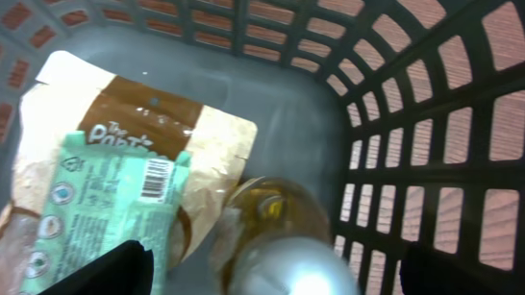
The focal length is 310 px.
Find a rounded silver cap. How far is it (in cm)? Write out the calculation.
Pixel: (294, 283)
Edge pixels: (232, 279), (353, 279)
Size in the image = 353 - 232 = 121 px
True size ≈ 2.9 cm
Distance from the camera = focal length · true size / size in the image = 310 · 2.9 / 121 = 7.4 cm
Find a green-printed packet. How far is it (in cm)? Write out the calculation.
Pixel: (112, 202)
Edge pixels: (42, 213), (166, 240)
Size in the image = √((166 - 42)² + (240 - 213)²) = 127 px
True size ≈ 6.8 cm
Distance from the camera = focal length · true size / size in the image = 310 · 6.8 / 127 = 16.6 cm
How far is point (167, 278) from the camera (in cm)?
21.9
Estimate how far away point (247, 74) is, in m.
0.242
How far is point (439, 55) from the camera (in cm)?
14.0
